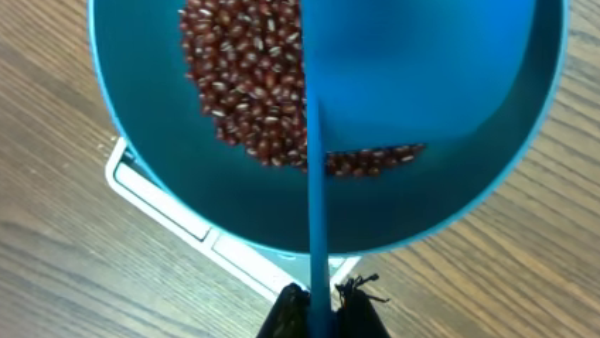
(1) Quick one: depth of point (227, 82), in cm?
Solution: ~21.0cm
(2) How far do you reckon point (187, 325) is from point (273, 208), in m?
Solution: ~0.157m
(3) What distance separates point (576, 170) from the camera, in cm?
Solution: ~24.3cm
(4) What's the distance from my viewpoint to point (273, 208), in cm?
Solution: ~20.2cm
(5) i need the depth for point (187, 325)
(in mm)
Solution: ~317mm
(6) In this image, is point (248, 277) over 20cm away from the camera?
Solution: yes
